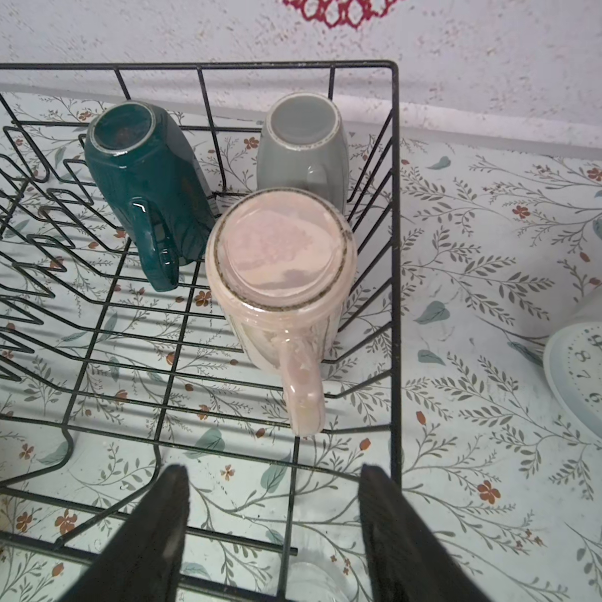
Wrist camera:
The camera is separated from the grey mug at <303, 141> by 23.4 cm.
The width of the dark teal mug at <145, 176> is 7.4 cm.
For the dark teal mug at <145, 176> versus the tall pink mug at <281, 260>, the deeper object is the dark teal mug.
